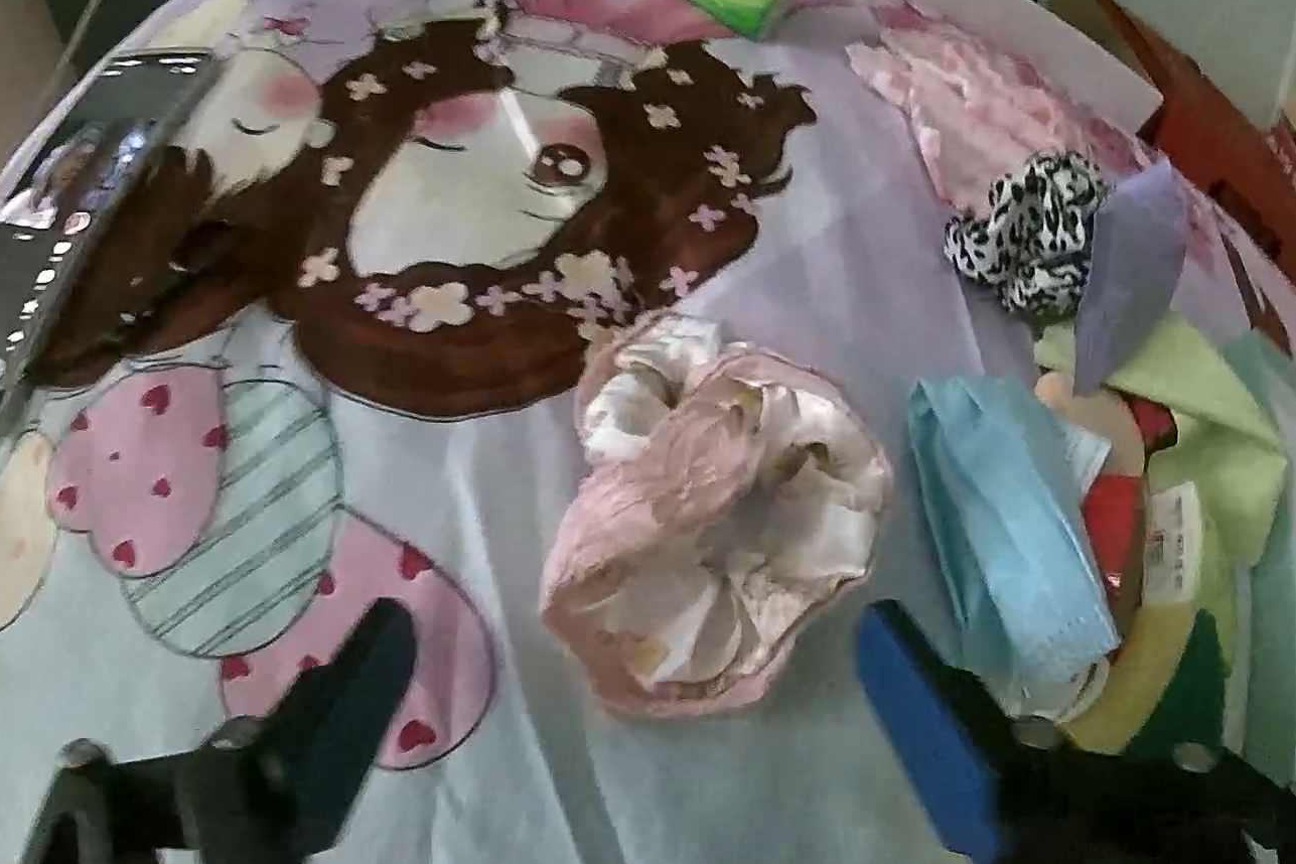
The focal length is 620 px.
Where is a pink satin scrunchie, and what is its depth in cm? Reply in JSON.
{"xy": [716, 523], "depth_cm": 11.5}
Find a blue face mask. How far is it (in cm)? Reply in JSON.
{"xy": [1007, 523], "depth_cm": 12.2}
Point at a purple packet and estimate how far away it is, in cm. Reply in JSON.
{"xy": [1128, 261], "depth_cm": 13.6}
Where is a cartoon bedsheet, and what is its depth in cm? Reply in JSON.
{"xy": [432, 754], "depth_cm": 11.8}
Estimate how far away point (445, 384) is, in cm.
15.0
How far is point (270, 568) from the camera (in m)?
0.126
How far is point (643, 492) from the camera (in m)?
0.107
